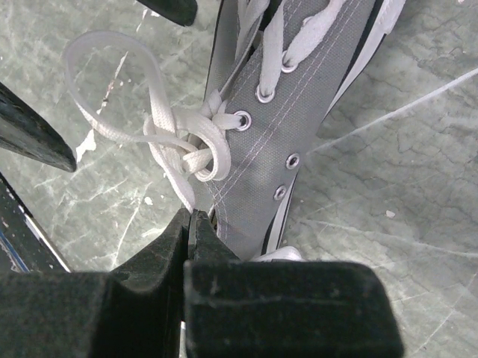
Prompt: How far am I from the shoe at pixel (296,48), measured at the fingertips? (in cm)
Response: 8.6 cm

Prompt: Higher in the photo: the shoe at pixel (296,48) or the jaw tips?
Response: the shoe at pixel (296,48)

